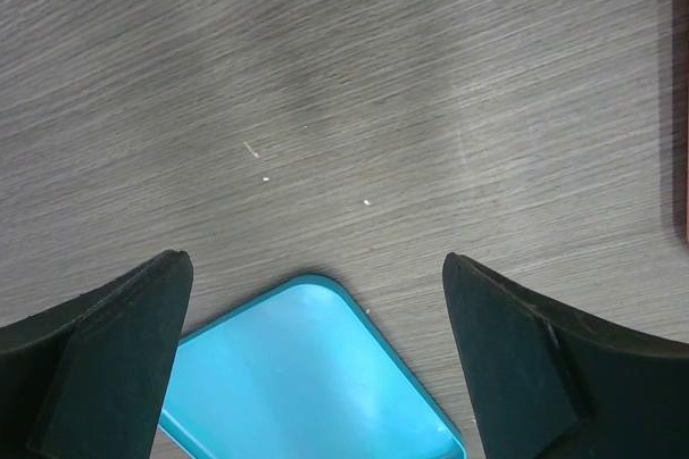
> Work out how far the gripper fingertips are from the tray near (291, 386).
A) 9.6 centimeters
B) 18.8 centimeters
B)
